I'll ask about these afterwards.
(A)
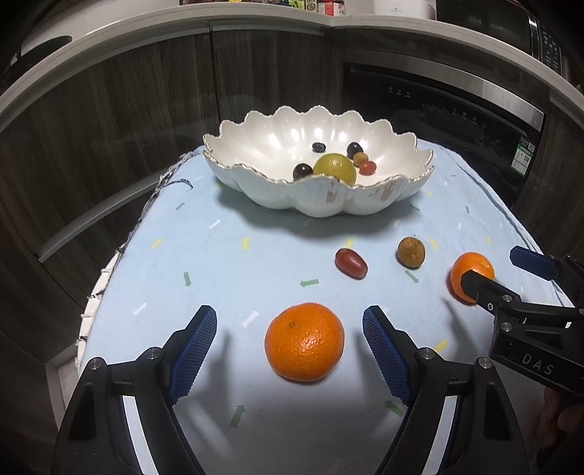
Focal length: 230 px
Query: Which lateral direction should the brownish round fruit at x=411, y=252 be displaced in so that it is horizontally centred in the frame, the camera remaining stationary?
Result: left
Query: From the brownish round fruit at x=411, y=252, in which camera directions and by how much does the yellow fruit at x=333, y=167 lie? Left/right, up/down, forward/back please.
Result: left by 0.059 meters / up by 0.086 meters / forward by 0.044 meters
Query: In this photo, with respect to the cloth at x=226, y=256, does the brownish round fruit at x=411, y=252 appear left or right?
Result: right
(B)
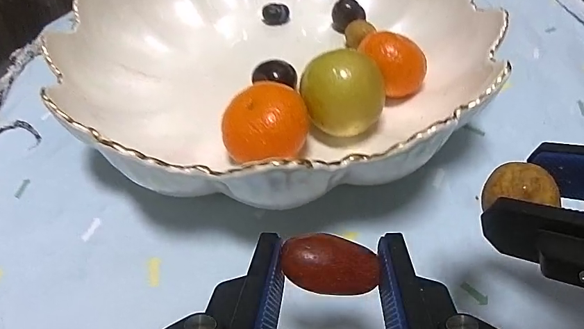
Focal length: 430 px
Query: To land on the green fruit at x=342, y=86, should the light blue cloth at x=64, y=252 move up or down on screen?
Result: up
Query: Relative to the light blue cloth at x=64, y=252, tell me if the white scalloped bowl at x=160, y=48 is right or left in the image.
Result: right
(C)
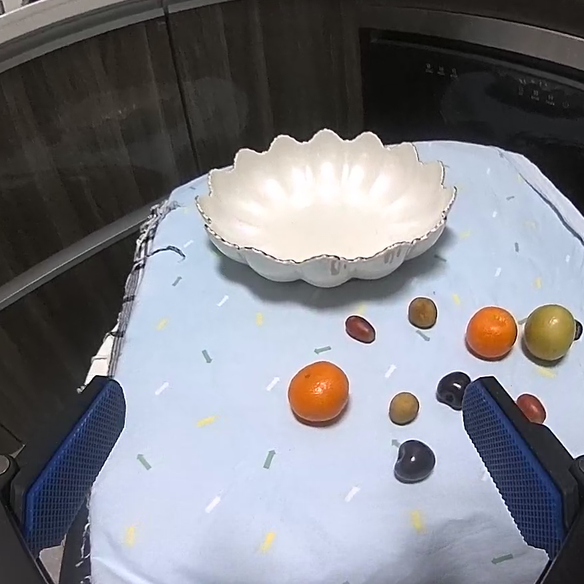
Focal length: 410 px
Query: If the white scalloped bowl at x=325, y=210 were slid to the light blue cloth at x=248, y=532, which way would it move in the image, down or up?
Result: down
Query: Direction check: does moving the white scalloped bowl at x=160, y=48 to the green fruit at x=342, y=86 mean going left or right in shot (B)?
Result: right
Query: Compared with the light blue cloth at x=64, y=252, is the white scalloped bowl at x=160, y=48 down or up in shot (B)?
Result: up
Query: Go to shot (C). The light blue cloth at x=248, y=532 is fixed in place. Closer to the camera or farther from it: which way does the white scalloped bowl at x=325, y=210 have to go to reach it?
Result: closer
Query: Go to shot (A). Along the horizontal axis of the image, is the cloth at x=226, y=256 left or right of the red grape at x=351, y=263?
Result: left
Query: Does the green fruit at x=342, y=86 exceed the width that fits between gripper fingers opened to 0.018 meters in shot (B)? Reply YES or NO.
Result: YES
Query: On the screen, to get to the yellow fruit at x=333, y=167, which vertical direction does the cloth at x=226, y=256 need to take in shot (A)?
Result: up
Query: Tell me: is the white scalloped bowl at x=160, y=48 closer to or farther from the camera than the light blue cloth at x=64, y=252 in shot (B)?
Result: farther
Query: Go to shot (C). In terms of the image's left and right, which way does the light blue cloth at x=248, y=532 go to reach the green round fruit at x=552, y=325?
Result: right
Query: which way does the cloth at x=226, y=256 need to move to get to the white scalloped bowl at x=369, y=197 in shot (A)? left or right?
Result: right
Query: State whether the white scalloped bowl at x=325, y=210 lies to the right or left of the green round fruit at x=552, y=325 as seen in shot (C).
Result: left
